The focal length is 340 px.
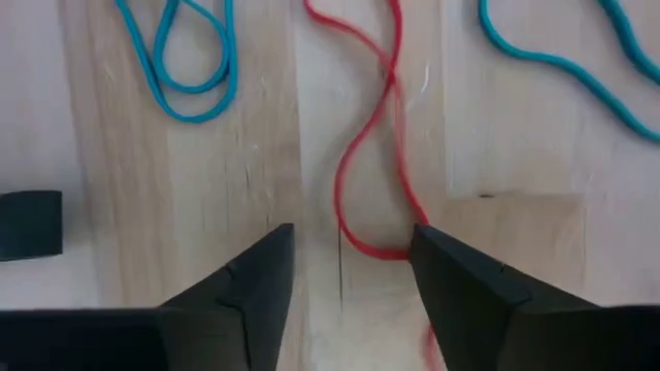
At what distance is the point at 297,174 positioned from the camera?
0.11 meters

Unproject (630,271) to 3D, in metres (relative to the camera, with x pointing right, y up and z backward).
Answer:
(0.098, -0.028, -0.107)

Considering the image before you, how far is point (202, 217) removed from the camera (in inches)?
4.37

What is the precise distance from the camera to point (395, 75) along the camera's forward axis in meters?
0.11

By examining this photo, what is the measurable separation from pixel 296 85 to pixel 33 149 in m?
0.09

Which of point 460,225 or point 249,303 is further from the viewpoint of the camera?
point 460,225

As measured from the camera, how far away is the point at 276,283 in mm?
79

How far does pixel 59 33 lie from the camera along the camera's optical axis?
0.357 ft

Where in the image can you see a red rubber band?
(368, 155)

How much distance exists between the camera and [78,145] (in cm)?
11.1

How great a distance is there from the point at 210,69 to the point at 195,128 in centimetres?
2.0

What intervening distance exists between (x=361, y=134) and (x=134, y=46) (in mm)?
78

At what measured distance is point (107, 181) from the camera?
0.365 feet

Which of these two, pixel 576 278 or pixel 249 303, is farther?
pixel 576 278

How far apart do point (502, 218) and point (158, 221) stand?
113 millimetres

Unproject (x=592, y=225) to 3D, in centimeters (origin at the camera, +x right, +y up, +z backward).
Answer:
(8.5, -1.3, -10.7)

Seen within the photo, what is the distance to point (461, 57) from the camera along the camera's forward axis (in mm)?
105
